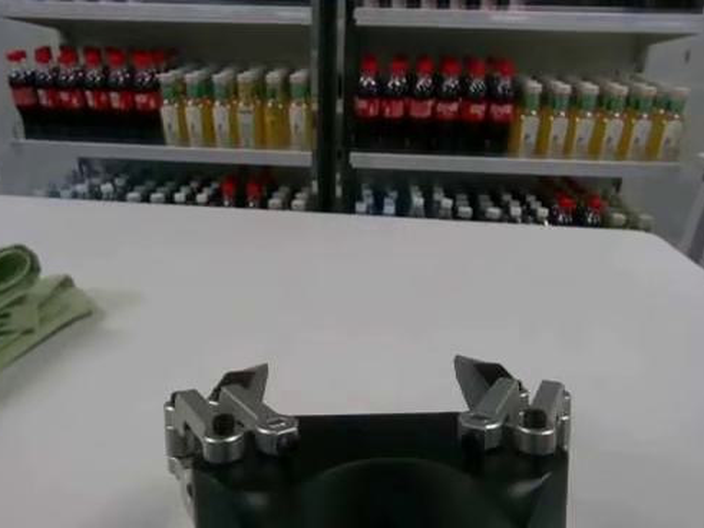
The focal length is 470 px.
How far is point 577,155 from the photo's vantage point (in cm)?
126.1

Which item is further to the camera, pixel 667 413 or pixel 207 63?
pixel 207 63

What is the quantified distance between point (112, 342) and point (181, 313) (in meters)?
0.060

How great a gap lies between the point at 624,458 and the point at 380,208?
117.1cm

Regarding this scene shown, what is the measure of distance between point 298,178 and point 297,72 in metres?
0.342

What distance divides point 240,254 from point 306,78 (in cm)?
90.5

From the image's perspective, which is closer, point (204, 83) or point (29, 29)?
point (204, 83)

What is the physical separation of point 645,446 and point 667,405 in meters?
0.051

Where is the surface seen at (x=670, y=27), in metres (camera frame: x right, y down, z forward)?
(0.787, -0.583, 1.152)

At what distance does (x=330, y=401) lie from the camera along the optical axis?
1.046ft

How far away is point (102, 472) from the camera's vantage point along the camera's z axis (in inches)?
10.35

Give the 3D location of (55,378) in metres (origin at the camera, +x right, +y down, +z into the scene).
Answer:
(-0.212, 0.081, 0.332)

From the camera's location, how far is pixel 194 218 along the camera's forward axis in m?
0.610

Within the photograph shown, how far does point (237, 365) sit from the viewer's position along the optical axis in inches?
13.77

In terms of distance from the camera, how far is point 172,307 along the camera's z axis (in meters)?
0.420

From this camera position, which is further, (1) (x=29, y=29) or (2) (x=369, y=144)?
(1) (x=29, y=29)

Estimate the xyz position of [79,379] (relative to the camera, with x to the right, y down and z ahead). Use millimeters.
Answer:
(-194, 82, 331)

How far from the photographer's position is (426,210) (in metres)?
1.412

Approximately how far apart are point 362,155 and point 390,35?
0.440 metres

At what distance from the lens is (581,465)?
0.273m

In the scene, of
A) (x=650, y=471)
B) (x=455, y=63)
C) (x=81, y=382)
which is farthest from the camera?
(x=455, y=63)

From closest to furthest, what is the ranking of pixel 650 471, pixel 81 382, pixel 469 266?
pixel 650 471 → pixel 81 382 → pixel 469 266

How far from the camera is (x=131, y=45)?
152.8 centimetres
